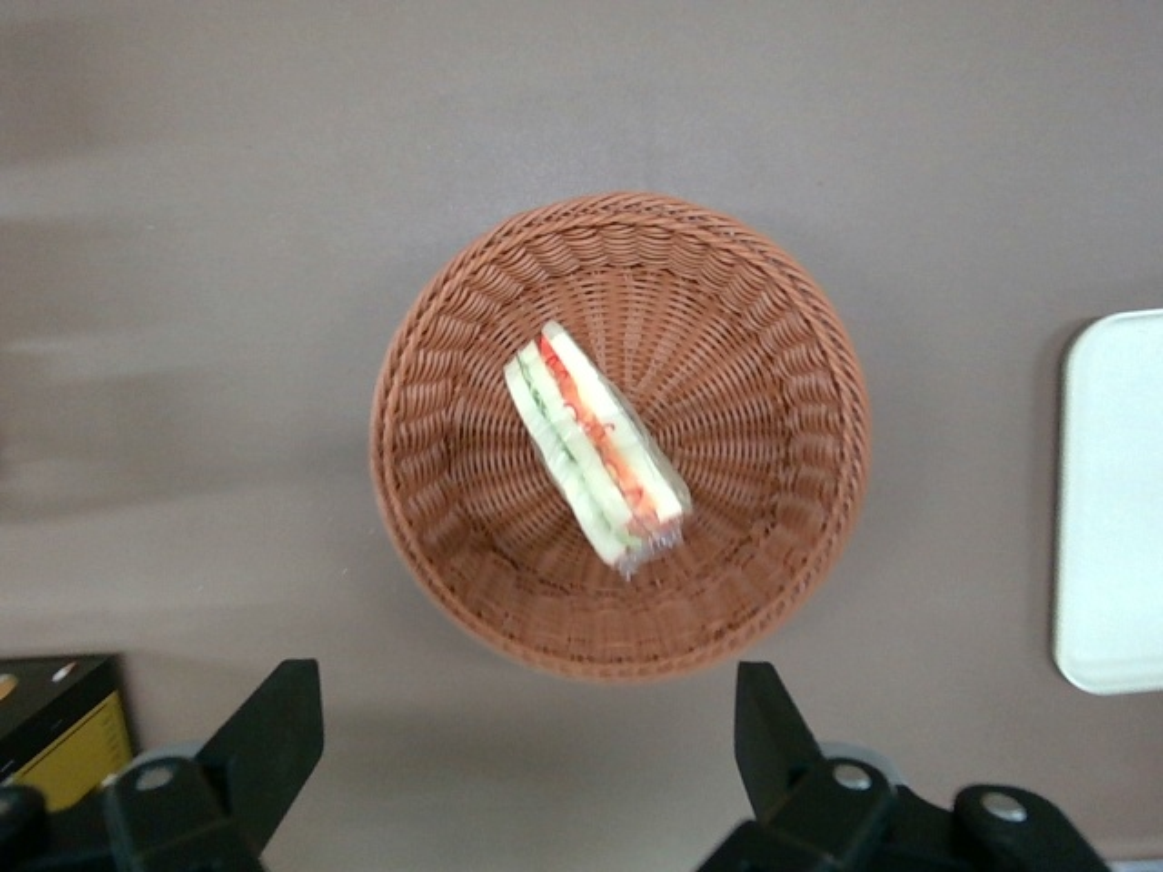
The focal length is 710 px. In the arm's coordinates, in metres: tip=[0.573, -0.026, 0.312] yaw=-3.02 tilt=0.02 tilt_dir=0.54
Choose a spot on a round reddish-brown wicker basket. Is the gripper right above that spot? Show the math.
Round reddish-brown wicker basket: at (700, 318)
Going straight down, the gripper lands at: (566, 477)
Gap right in the image: about 0.082 m
Gap up in the image: about 0.082 m
Image right, in the arm's axes = (cos(yaw), sin(yaw)) = (cos(-3.02), sin(-3.02)) = (-0.993, -0.121)
Image up, in the arm's axes = (-sin(yaw), cos(yaw)) = (0.121, -0.993)
Move = gap right * image right + gap up * image up = 0.082 * (-0.993, -0.121) + 0.082 * (0.121, -0.993) = (-0.072, -0.091) m
New position = tip + move = (0.573, -0.026) + (-0.072, -0.091) = (0.501, -0.117) m
Length of the move = sqrt((-0.072)^2 + (-0.091)^2) = 0.116 m
Lined up (within 0.02 m)? 0.116 >= 0.02, so no
